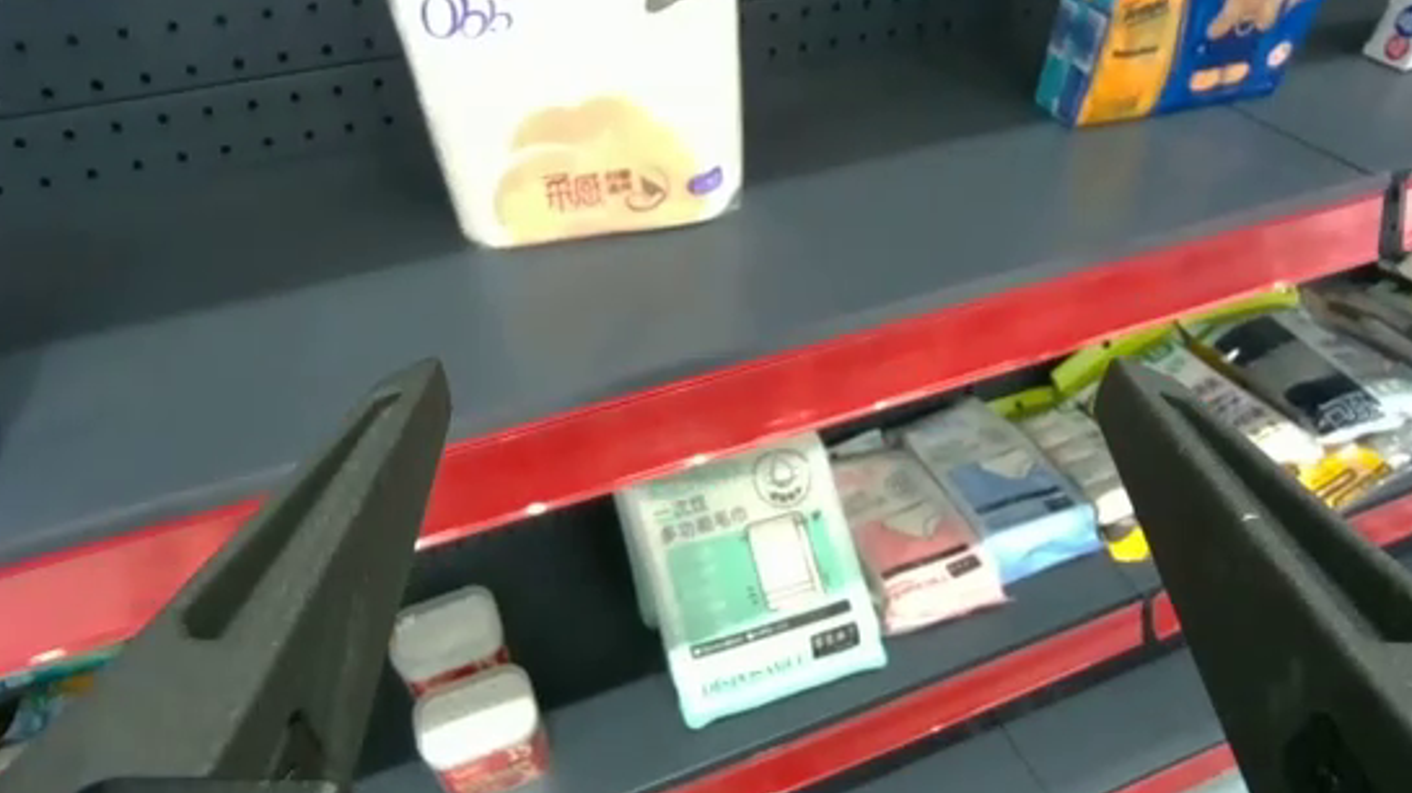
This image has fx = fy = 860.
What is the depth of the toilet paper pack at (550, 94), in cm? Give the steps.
Actual span ≈ 15.4 cm
Edges: (418, 94), (742, 94)
Span in pixels = 742 - 418 = 324 px
Distance from the camera = focal length × actual span / span in pixels = 860 × 15.4 / 324 = 40.9 cm
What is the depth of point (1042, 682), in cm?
75.6
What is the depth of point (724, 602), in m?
0.690
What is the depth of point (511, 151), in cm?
41.1
